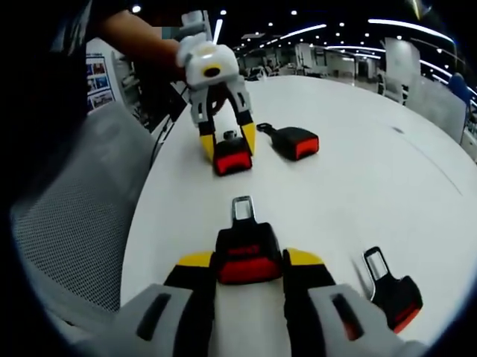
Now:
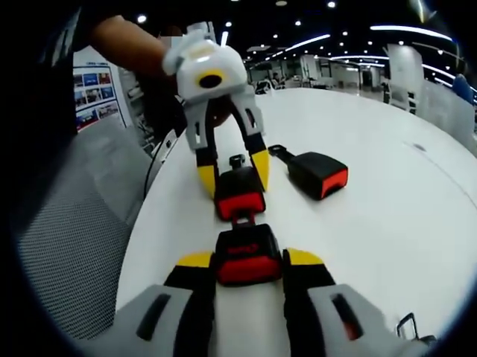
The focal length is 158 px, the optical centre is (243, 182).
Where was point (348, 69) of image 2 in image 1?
[344, 59]
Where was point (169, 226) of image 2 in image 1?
[174, 186]
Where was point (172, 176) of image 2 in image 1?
[173, 151]
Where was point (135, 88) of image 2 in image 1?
[129, 76]
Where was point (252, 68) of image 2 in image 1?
[246, 55]
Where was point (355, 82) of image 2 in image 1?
[351, 72]
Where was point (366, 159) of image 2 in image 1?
[341, 135]
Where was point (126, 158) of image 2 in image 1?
[132, 137]
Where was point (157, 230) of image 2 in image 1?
[163, 190]
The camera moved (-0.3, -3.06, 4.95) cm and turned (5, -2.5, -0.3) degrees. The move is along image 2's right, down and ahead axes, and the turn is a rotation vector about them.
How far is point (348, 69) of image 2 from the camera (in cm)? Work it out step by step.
In image 1: (344, 59)
Lens distortion: too large to triangulate
Estimated depth ≈ 352.6 cm
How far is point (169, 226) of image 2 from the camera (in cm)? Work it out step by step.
In image 1: (174, 186)
Lens distortion: too large to triangulate
Estimated depth ≈ 17.5 cm
